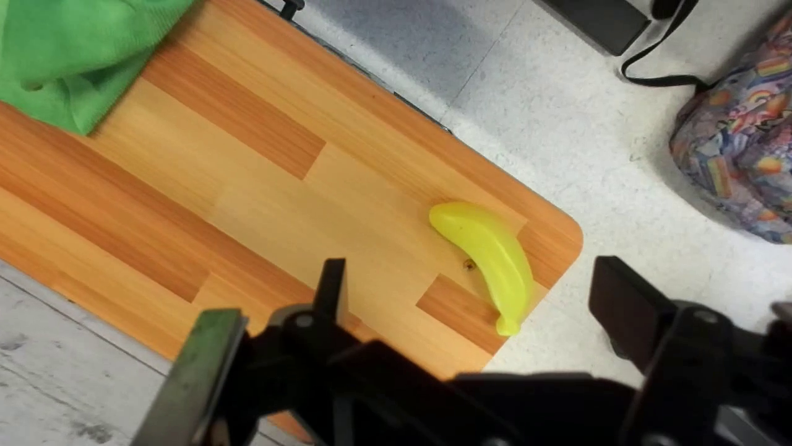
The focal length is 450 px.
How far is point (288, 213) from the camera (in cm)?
30.5
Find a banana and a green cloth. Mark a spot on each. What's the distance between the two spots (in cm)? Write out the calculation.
Banana: pixel (466, 223), depth ≈ 28.5 cm
Green cloth: pixel (78, 44), depth ≈ 25.0 cm
Difference in the image plane ≈ 24.0 cm
Depth difference = 28.5 − 25.0 = 3.5 cm
Straight-line distance = √(difference in the image plane² + depth difference²) = √(24.0² + 3.5²) = 24.3 cm
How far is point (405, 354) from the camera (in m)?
0.33
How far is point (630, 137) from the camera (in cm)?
91.1
